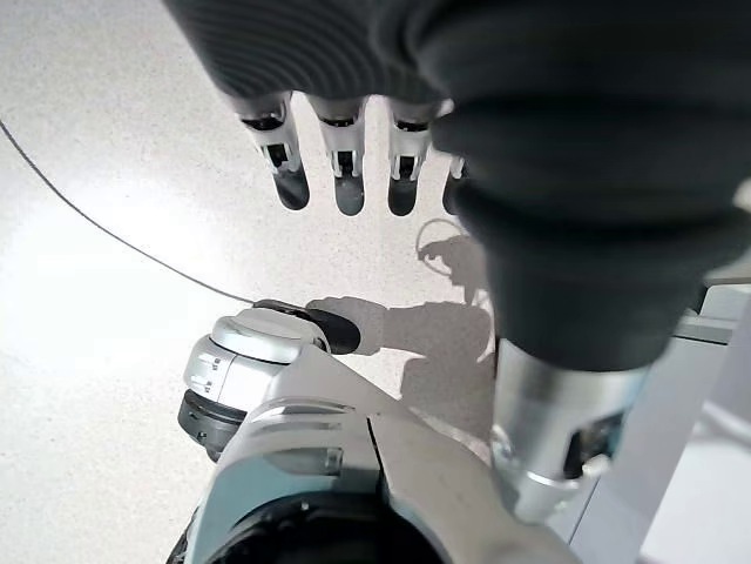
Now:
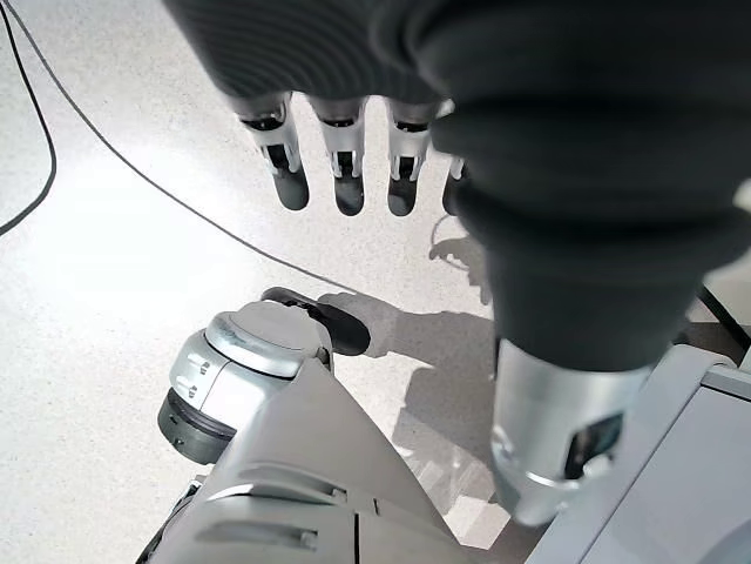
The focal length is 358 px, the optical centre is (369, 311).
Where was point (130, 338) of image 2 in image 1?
[126, 365]
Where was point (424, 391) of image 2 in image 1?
[417, 380]
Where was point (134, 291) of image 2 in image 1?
[125, 319]
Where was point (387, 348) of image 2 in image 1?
[378, 343]
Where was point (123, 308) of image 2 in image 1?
[116, 336]
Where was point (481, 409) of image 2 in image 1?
[473, 390]
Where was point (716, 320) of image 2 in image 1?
hidden
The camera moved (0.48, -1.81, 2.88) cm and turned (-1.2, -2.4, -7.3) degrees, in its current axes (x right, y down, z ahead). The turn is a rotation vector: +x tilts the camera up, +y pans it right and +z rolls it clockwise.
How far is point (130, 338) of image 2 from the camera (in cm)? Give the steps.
Match in image 1: (126, 365)
Lens distortion: small
Without the rotation = (126, 365) rotated by (1.2, 2.4, 7.3) degrees = (144, 327)
Shift in x = 144 − 130 = 14 px
Pixels from centre = 144 − 369 = -225 px
Depth = (focal length × move right − pixels from centre × move ahead) ÷ shift = (358 × 0.48 − (-225) × 2.88) ÷ 14 = (171.84 − (-648)) ÷ 14 = 819.84 ÷ 14 = 58.6 cm
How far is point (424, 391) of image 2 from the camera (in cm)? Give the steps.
Match in image 1: (417, 380)
Lens distortion: small
Without the rotation = (417, 380) rotated by (1.2, 2.4, 7.3) degrees = (423, 379)
Shift in y = 379 − 391 = -12 px
Pixels from centre = 379 − 311 = 68 px
Depth = (focal length × move down − pixels from centre × move ahead) ÷ shift = (358 × (-1.81) − 68 × 2.88) ÷ (-12) = (-647.98 − 195.84) ÷ (-12) = -843.82 ÷ (-12) = 70.3 cm
